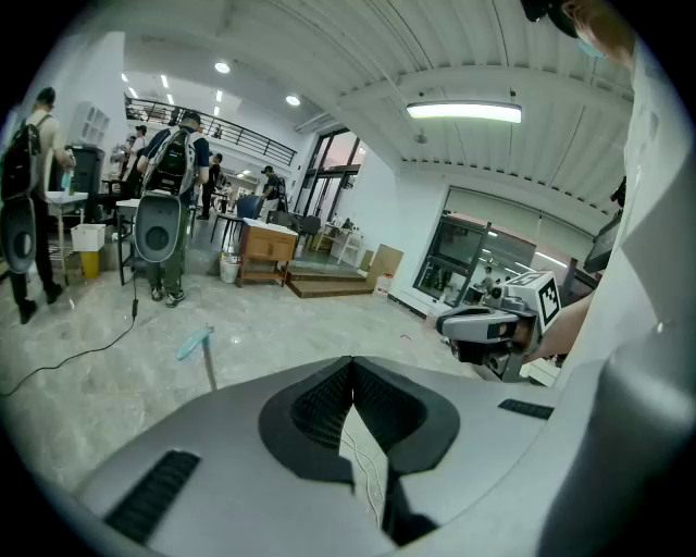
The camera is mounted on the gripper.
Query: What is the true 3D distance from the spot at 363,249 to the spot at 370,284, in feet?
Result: 2.7 ft.
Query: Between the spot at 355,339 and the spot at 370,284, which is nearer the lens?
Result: The spot at 355,339.
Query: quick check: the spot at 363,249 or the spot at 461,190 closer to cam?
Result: The spot at 461,190.
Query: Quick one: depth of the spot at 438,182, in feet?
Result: 8.8 ft.
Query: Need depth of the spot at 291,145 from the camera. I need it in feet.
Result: 18.5 ft.
